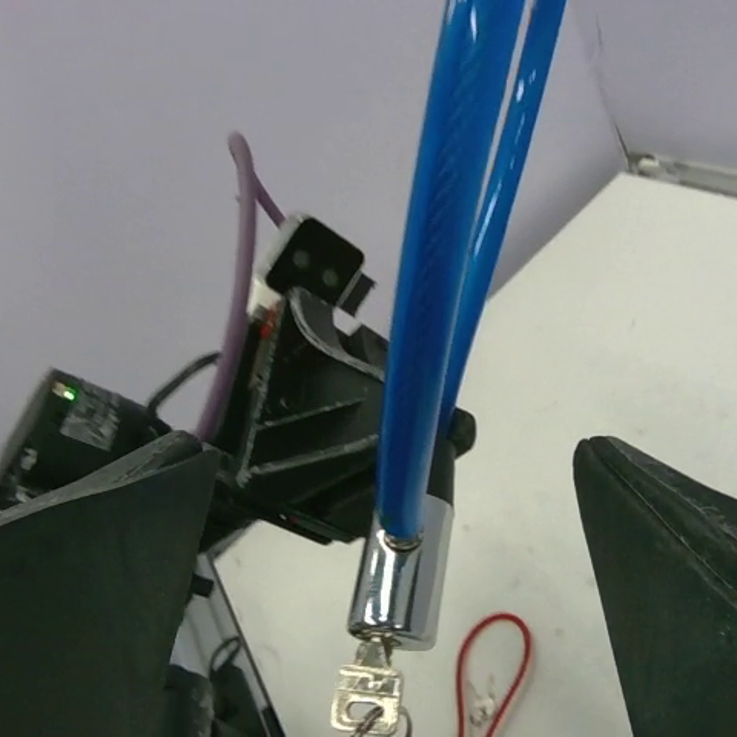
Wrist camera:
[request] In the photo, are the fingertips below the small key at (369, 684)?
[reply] No.
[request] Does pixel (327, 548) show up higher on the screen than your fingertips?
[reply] No.
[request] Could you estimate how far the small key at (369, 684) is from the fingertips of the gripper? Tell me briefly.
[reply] The gap from the gripper tips to the small key at (369, 684) is around 6.7cm.
